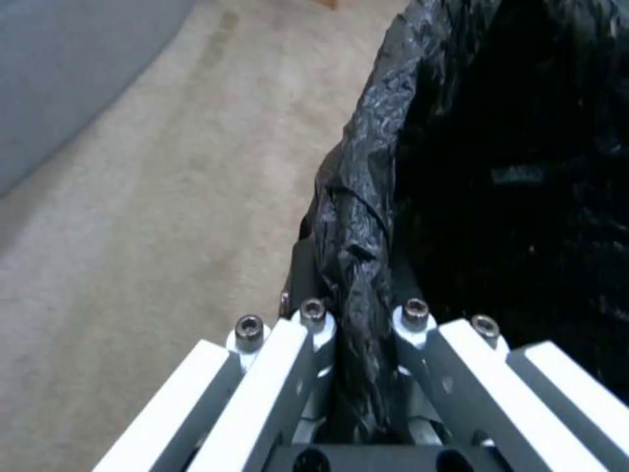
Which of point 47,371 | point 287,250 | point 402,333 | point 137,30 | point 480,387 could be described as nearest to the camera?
point 480,387

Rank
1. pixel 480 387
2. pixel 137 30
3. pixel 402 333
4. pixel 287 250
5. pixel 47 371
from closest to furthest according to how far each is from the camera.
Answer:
pixel 480 387 → pixel 402 333 → pixel 47 371 → pixel 287 250 → pixel 137 30

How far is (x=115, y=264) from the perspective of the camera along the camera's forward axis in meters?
0.463

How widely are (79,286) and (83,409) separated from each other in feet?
0.428

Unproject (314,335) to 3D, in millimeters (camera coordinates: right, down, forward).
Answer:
(0, 22, 94)

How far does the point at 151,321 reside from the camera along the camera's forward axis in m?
0.436

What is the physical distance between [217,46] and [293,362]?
0.852m

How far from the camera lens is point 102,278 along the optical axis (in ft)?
1.474

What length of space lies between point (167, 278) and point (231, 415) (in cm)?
45.4

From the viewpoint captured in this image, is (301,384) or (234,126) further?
(234,126)

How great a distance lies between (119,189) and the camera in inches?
20.74

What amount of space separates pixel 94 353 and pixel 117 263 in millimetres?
102

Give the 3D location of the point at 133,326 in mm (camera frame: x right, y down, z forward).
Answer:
(-245, 92, 428)

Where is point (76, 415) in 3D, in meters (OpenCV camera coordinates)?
(-0.276, 0.156, 0.366)

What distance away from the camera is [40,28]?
445 mm

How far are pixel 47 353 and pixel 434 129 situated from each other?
0.476m

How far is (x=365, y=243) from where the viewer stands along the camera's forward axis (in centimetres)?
10.2

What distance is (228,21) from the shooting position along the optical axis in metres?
0.872

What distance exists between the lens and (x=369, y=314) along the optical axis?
9.3cm

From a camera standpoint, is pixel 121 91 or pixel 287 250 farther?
pixel 121 91

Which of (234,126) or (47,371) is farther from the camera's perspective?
(234,126)

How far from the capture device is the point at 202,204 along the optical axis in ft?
1.809

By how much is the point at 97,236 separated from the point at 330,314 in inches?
19.84
